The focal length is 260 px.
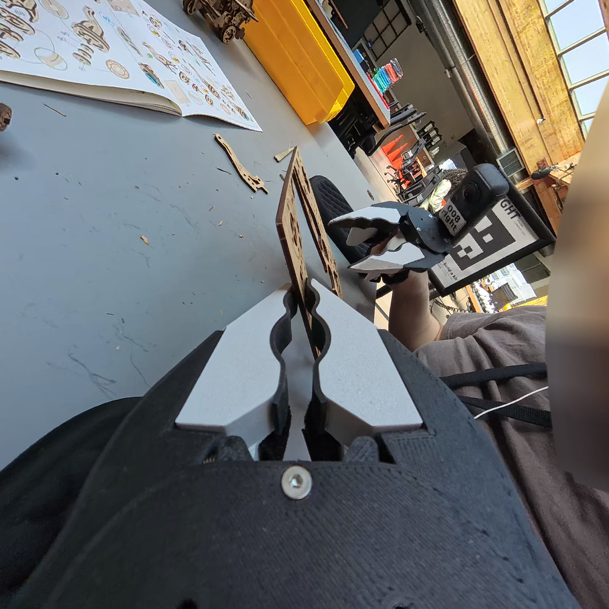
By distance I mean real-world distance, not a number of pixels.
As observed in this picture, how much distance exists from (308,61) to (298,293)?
0.563 m

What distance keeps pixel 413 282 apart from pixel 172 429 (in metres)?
0.390

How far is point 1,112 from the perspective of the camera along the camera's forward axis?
0.398 ft

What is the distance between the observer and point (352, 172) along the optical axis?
2.240ft

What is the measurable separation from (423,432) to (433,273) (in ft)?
2.947

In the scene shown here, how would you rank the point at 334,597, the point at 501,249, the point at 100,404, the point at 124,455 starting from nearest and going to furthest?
the point at 334,597 < the point at 124,455 < the point at 100,404 < the point at 501,249

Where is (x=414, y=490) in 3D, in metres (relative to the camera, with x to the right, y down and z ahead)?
(0.021, 0.036, 0.049)

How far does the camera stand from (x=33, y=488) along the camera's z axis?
0.276ft

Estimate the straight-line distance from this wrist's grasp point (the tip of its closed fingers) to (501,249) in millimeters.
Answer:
828

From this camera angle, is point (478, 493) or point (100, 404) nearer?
point (478, 493)

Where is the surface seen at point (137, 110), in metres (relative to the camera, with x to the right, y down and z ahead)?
(-0.138, -0.161, 0.212)

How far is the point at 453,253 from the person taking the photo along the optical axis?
2.655 feet

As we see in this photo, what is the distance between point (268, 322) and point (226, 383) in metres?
0.031

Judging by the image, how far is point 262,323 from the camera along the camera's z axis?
99 millimetres

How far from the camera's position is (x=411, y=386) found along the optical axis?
0.074 meters

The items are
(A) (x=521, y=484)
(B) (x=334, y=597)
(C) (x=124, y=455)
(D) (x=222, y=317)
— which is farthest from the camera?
(A) (x=521, y=484)

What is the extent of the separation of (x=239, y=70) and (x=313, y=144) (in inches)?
7.05

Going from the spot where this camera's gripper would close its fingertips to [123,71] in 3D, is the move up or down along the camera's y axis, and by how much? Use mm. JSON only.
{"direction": "up", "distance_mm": 166}

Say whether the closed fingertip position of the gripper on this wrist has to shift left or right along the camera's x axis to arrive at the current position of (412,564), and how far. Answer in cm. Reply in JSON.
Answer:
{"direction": "right", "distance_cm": 1.8}

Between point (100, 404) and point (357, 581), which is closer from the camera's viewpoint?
point (357, 581)

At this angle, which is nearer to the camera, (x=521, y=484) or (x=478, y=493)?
(x=478, y=493)

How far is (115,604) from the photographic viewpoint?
0.037 m

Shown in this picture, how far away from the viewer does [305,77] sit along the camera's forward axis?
48.7 cm

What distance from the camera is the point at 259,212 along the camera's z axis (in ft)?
0.919

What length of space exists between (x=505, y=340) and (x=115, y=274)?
0.422 metres

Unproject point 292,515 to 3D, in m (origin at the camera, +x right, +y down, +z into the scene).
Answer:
(-0.002, 0.038, 0.046)

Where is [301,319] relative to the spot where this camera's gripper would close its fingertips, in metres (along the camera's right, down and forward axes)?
(-0.003, 0.030, 0.101)
